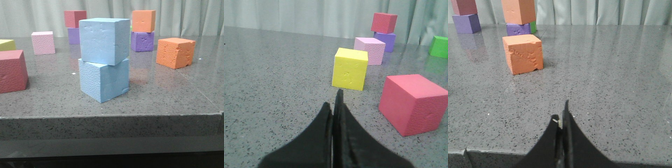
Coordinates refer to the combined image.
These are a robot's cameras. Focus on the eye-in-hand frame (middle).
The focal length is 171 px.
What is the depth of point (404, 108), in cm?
21.7
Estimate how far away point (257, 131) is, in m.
0.208
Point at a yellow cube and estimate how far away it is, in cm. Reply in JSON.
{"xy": [350, 68], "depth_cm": 30.9}
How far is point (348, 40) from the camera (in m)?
0.708
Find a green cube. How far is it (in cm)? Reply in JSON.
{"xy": [439, 46], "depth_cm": 58.7}
